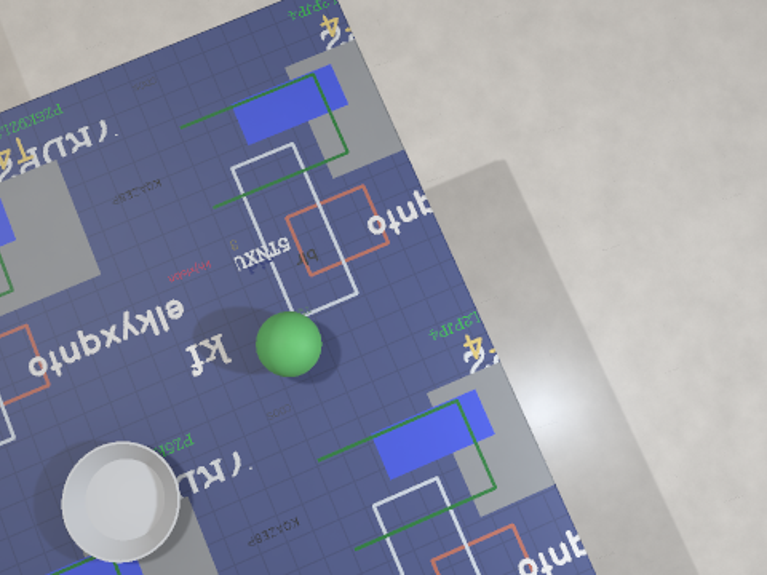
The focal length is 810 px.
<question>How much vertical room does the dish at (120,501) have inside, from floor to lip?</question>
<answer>roughly 0.014 m</answer>
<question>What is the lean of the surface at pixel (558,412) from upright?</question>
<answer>roughly 90 degrees</answer>
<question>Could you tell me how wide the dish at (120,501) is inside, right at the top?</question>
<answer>roughly 0.097 m</answer>
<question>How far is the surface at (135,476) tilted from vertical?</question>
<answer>roughly 90 degrees</answer>
